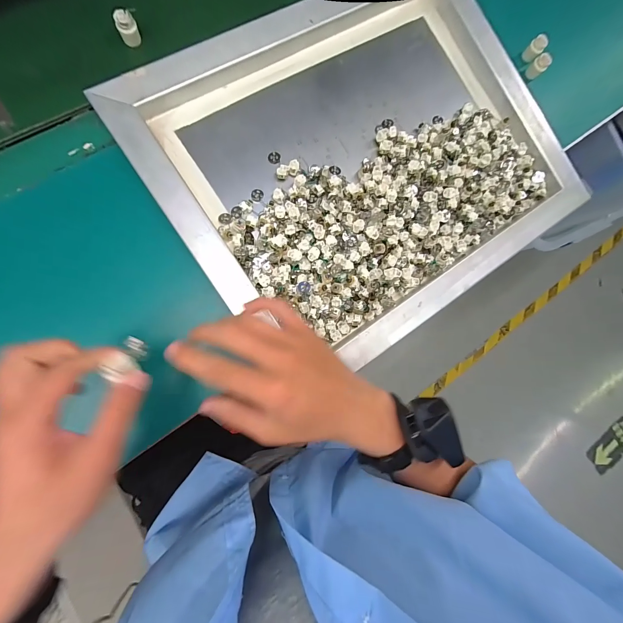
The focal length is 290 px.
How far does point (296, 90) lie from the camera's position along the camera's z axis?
0.369 meters

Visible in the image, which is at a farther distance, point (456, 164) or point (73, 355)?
point (456, 164)

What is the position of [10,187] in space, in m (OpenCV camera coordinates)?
(-0.322, -0.133, 0.310)

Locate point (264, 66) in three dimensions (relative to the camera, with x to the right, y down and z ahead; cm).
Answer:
(-5.8, -30.6, 36.1)

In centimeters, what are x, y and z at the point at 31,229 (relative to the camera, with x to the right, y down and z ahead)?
(-31.6, -9.2, 32.6)

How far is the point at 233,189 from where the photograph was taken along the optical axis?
356 mm

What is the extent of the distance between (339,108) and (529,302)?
4.464 ft

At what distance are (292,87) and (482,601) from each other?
20.27 inches

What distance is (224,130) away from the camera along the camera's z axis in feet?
1.180

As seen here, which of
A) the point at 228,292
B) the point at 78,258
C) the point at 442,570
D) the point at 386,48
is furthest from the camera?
the point at 386,48

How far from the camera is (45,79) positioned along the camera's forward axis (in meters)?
0.345

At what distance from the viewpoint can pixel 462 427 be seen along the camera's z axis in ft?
6.478

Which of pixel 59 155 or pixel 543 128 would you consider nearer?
pixel 59 155

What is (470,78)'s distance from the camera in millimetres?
421

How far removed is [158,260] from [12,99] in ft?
0.743

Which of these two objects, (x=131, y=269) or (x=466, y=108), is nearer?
(x=131, y=269)

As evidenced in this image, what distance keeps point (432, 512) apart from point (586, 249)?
165.5cm

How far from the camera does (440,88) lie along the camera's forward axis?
41.7 cm

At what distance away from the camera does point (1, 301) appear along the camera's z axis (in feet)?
1.106

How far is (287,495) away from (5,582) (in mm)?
207

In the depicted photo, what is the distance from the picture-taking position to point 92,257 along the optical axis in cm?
35.7

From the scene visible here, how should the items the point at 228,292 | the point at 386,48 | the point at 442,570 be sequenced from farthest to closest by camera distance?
1. the point at 386,48
2. the point at 228,292
3. the point at 442,570

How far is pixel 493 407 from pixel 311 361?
6.785 feet
